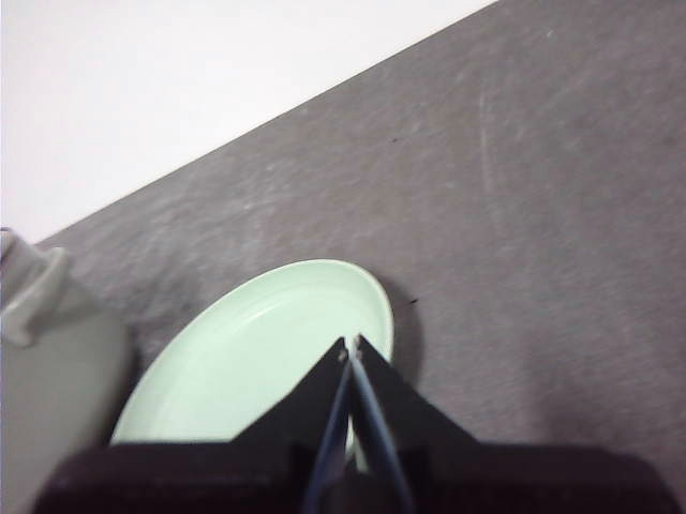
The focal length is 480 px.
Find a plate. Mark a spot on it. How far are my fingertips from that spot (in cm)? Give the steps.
Where the fingertips would meet: at (351, 348), depth ≈ 13.4 cm
Plate: at (241, 356), depth ≈ 35.0 cm
Ahead = object depth - fingertip depth = 35.0 - 13.4 = 21.6 cm
Right of the fingertips ≈ -7.9 cm
Down from the fingertips ≈ 4.7 cm
Total distance = √(ahead² + right² + down²) = √(21.6² + (-7.9)² + 4.7²) = 23.5 cm
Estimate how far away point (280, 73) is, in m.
0.744
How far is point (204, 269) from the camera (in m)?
0.500
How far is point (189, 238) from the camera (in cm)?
58.0
